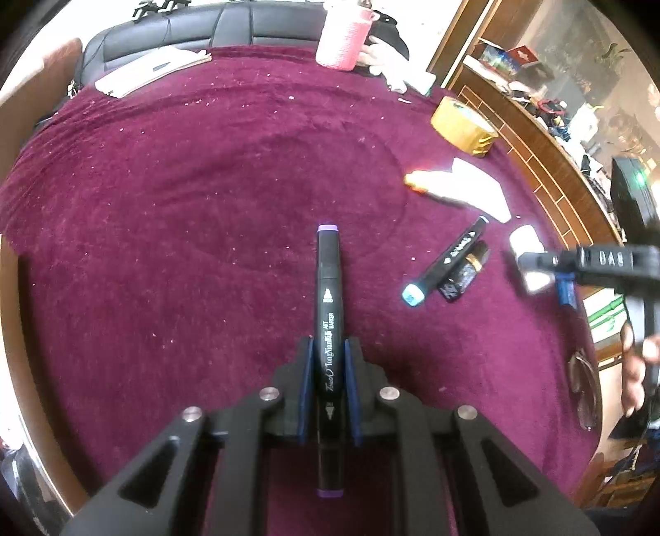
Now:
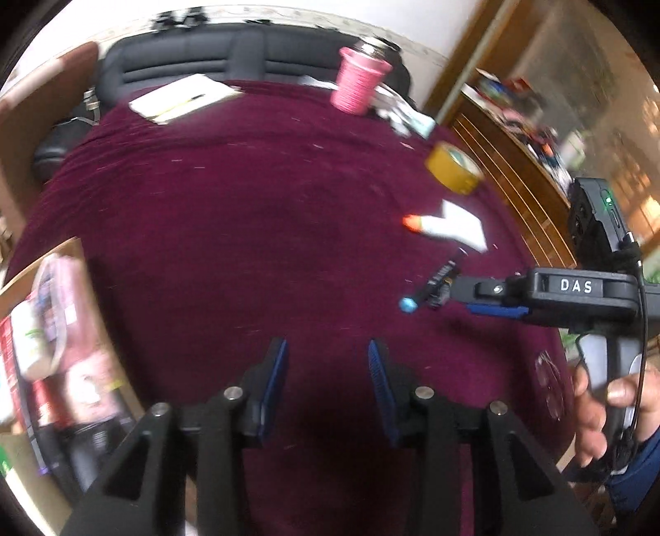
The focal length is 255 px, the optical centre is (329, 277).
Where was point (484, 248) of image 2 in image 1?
[507, 216]
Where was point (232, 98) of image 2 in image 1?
[198, 63]
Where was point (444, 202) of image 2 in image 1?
[456, 161]
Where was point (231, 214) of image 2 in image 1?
[166, 180]
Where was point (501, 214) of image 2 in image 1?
[519, 182]
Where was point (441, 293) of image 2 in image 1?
[461, 276]
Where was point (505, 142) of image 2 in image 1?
[512, 113]
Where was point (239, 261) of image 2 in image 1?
[165, 240]
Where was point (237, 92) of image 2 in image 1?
[205, 56]
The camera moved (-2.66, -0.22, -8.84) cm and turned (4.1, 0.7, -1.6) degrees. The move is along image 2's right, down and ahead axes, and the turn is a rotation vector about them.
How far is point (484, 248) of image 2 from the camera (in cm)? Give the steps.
Match in image 1: (507, 216)
Lens distortion: too large to triangulate
Depth ≈ 35.4 cm
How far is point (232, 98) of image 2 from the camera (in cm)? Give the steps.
Match in image 1: (198, 63)
Lens distortion: too large to triangulate
Depth ≈ 39.6 cm
